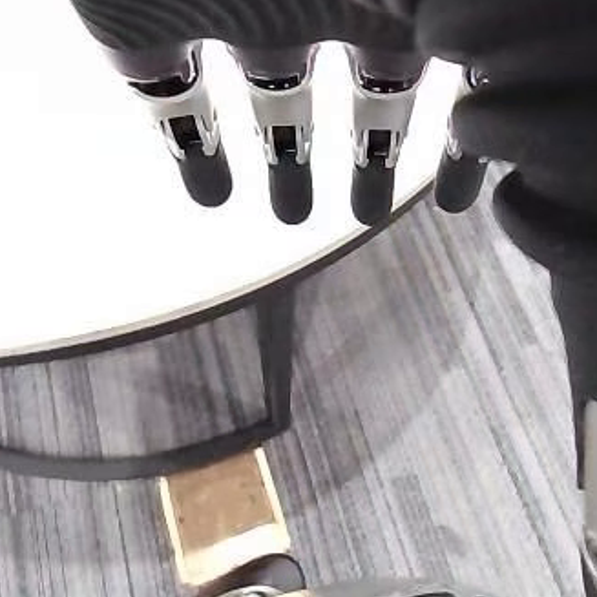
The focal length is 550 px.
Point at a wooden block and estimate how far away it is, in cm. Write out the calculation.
Position in the image: (223, 512)
Endpoints: (170, 534), (278, 502)
Span in the image = √((278 - 170)² + (534 - 502)²) = 113 px
Physical span ≈ 11.1 cm
Distance = focal length × physical span / span in the image = 550 × 11.1 / 113 = 54.0 cm
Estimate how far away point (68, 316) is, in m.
0.24
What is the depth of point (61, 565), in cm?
58.8
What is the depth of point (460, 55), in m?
0.06
